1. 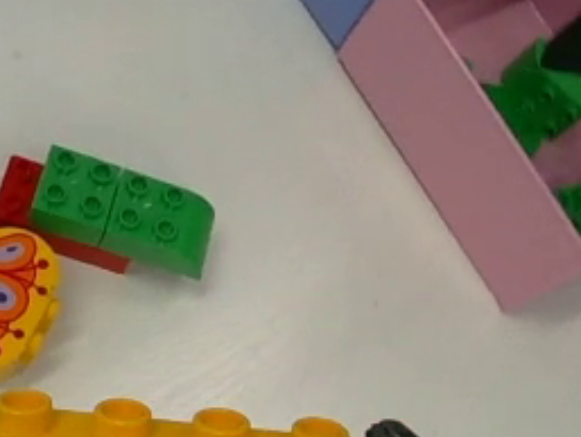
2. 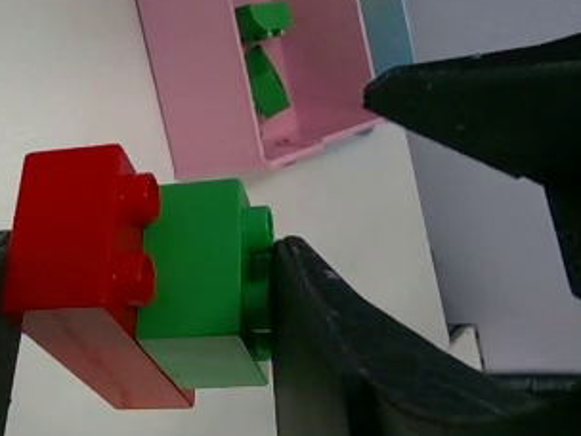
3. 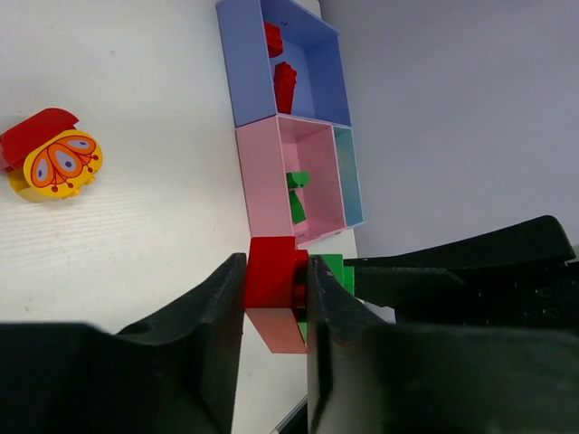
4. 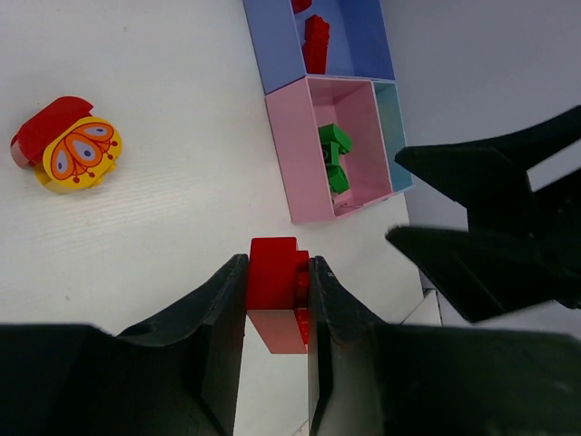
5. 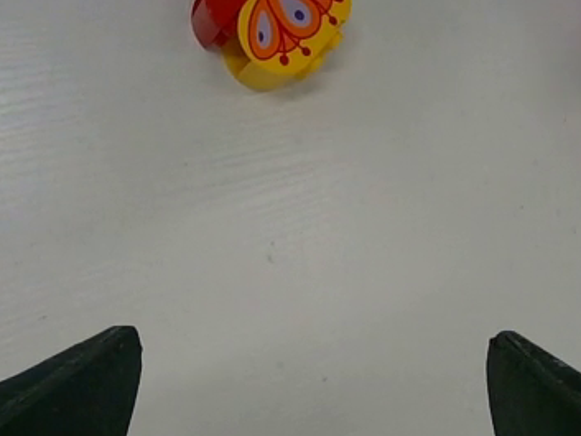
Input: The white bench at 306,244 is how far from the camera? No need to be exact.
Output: roughly 0.32 m
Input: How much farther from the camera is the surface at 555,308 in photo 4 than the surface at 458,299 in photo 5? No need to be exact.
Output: 0.27 m
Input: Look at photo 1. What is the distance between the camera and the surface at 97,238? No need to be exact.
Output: roughly 0.37 m
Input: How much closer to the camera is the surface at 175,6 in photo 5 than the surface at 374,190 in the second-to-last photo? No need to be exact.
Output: 0.22 m
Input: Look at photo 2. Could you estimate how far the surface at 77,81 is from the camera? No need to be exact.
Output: roughly 0.40 m
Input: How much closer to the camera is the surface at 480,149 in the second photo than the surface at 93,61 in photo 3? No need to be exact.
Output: 0.11 m
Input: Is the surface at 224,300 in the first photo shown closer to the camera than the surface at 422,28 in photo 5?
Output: no
